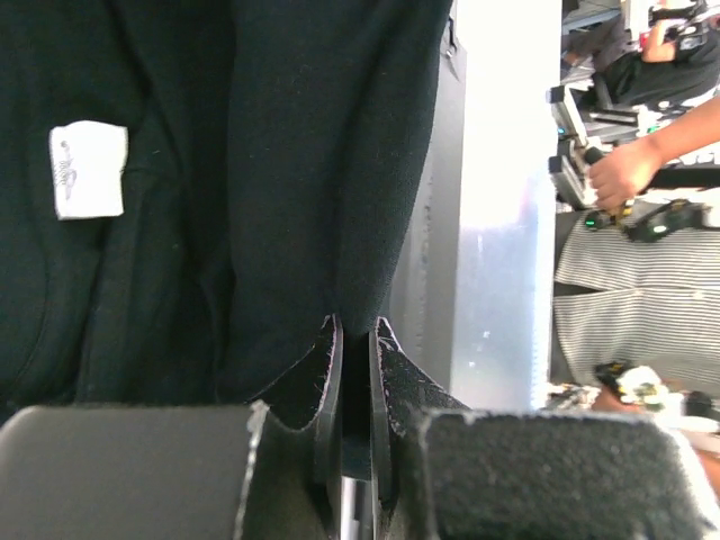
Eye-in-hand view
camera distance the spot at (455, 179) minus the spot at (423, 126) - 28.6 cm
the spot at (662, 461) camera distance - 3.1 cm
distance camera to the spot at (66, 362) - 14.2 cm
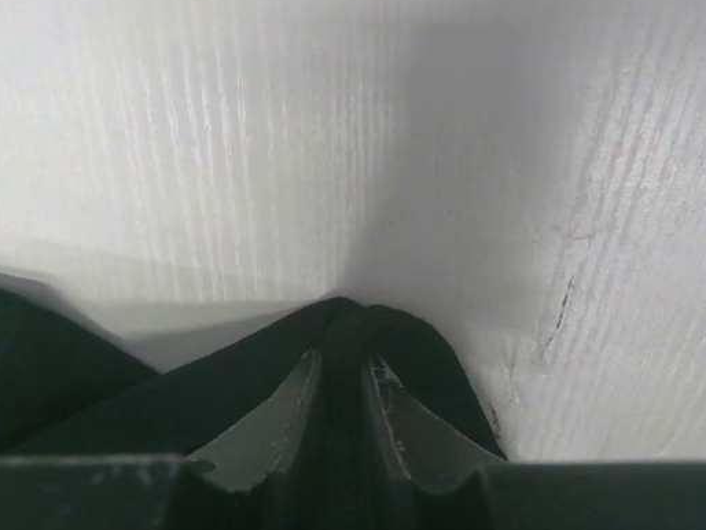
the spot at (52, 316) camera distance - 17.2 cm
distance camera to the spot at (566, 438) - 15.0 cm
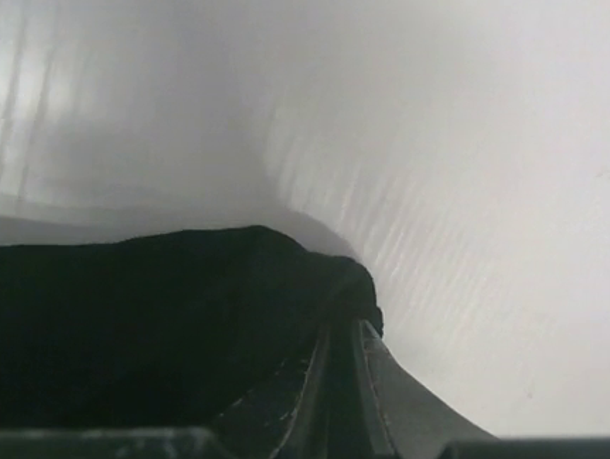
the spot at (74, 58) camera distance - 11.4 cm
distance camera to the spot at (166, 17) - 11.6 cm
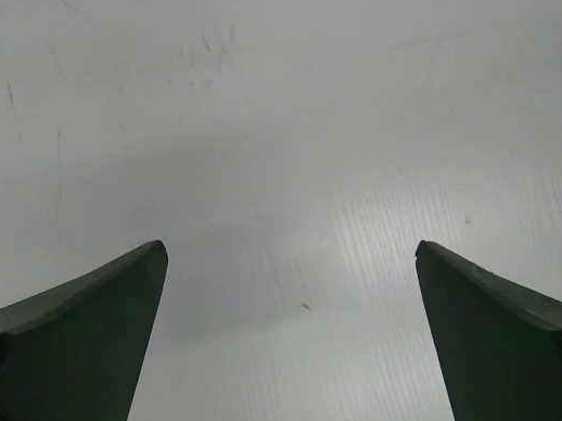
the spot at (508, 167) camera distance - 30.9 cm
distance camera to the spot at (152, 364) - 30.6 cm
